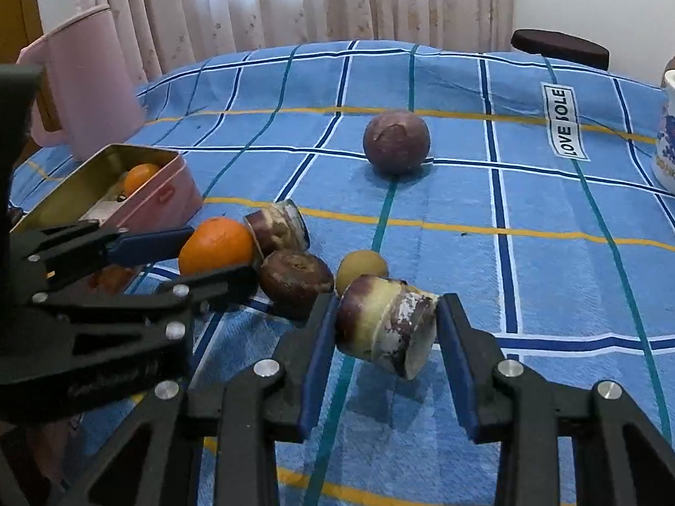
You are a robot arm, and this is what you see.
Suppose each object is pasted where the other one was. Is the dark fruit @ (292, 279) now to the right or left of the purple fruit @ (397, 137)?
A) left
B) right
B)
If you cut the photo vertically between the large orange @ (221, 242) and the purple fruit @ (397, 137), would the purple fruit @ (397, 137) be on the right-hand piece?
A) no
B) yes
B)
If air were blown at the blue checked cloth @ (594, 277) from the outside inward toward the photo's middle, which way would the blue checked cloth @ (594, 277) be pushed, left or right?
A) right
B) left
B)
